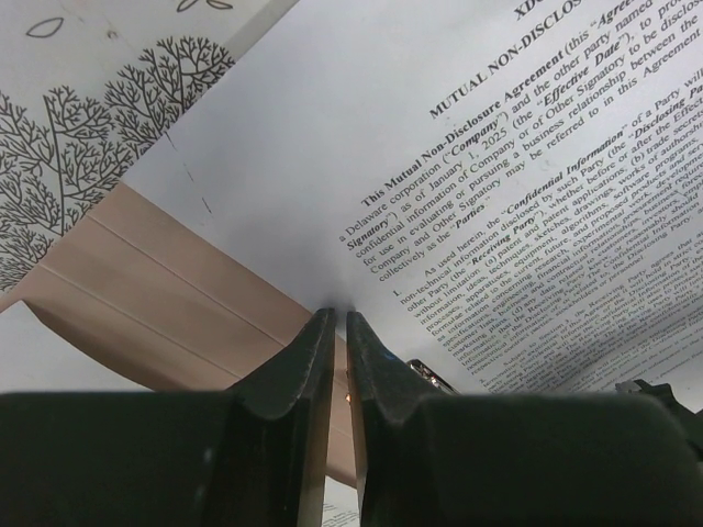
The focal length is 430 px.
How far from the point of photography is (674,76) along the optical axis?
12.2cm

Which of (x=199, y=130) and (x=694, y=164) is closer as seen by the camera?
(x=199, y=130)

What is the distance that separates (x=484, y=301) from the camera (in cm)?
16.0

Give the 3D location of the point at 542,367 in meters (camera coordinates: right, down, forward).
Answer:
(0.090, 0.045, 0.193)

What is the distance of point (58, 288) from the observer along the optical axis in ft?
0.399

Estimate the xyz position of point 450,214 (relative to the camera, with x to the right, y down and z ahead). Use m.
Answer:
(0.034, -0.017, 0.135)

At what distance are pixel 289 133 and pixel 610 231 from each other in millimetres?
118

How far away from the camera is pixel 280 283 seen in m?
0.137

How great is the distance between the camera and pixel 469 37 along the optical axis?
104mm

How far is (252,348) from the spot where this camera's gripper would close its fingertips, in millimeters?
32

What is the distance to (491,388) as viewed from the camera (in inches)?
7.59

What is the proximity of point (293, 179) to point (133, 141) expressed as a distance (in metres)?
0.040

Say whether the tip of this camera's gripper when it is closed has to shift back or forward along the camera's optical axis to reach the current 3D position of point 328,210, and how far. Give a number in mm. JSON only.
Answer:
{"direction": "back", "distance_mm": 24}

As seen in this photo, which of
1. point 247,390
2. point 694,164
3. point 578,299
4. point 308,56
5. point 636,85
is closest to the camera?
point 247,390

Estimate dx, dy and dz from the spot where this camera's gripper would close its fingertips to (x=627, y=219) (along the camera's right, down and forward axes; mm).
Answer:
(101, -35, 0)

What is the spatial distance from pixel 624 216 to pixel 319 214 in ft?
0.353

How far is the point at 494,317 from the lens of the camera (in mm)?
166

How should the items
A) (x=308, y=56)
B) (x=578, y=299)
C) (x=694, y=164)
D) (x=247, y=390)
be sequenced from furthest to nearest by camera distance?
(x=578, y=299) > (x=694, y=164) > (x=308, y=56) > (x=247, y=390)

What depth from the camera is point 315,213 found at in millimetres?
125

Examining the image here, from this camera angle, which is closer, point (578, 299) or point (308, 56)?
point (308, 56)

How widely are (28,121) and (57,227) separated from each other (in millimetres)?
28

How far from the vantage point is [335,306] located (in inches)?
5.79

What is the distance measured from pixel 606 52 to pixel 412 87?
54mm

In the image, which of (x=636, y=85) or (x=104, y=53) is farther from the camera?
(x=636, y=85)

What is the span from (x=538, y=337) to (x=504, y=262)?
5.0 centimetres

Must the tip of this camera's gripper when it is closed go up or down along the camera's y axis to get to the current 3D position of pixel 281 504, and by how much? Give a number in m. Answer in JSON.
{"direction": "down", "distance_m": 0.018}

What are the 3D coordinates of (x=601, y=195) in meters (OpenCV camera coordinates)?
(0.086, -0.024, 0.142)
